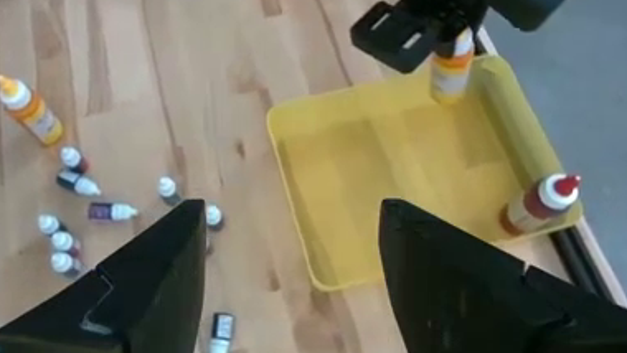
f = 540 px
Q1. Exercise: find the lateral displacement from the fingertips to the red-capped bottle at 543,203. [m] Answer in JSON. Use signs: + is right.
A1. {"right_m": 0.242}

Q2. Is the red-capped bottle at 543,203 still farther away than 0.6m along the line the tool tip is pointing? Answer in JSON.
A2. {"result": false}

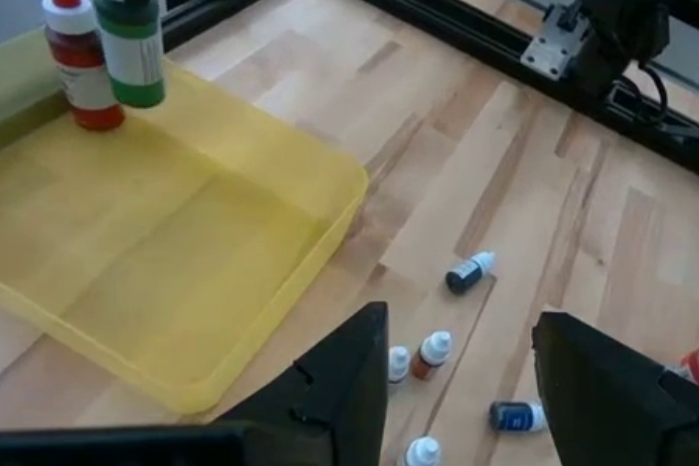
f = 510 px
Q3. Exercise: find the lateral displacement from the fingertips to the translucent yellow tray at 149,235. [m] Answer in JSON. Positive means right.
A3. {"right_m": -0.200}

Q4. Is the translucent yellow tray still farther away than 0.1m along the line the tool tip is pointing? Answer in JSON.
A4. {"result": true}

